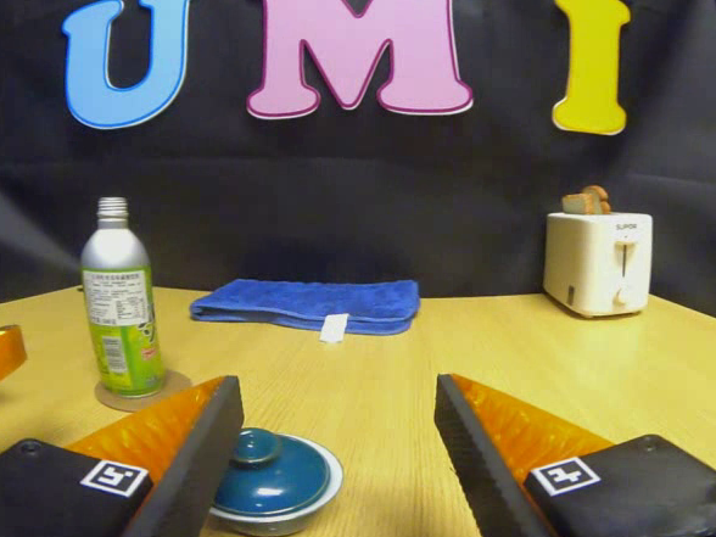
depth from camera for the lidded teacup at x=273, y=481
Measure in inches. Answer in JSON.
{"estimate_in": 6.1}
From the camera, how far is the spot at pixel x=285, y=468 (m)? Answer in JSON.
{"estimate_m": 0.167}
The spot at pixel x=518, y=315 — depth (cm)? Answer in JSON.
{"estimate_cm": 60.8}
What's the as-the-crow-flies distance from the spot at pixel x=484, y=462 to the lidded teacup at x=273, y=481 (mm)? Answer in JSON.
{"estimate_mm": 112}
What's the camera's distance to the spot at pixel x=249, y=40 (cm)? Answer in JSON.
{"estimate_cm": 54.9}
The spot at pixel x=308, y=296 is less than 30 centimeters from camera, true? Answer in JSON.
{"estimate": false}
